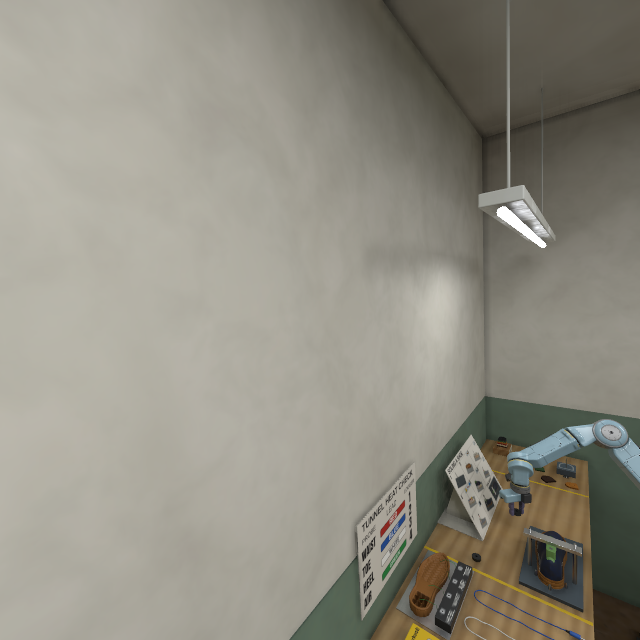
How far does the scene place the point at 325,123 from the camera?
0.81 m

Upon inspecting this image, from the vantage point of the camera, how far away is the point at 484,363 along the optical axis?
2.20 meters

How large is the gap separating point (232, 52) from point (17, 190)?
1.483ft

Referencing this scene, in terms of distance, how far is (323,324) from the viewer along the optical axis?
32.08 inches

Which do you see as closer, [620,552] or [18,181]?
[18,181]

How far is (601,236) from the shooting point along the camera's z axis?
5.775 ft

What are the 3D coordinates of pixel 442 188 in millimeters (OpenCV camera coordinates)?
(570, -612, 1497)

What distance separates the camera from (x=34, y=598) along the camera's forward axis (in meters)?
0.39

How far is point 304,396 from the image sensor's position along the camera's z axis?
2.499ft

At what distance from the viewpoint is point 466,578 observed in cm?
114.7

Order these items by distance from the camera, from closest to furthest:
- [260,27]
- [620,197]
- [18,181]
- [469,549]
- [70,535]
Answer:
[18,181] → [70,535] → [260,27] → [469,549] → [620,197]

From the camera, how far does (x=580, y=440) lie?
47.48 inches

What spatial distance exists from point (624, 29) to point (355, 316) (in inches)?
60.37

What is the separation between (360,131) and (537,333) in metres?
1.74

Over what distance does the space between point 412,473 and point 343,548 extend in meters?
0.45

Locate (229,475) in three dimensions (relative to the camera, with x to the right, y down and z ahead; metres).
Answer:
(-0.169, 0.290, 0.600)

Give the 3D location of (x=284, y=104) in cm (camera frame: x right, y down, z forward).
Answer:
(-7.7, -46.9, 69.9)

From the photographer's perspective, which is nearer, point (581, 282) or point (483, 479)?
point (483, 479)

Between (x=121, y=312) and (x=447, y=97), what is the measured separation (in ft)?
5.75

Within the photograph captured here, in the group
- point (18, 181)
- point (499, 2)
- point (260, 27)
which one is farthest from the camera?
point (499, 2)

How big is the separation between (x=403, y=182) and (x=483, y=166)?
128.0 centimetres

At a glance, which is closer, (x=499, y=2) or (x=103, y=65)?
(x=103, y=65)

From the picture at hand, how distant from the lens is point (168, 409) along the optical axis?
0.51 meters
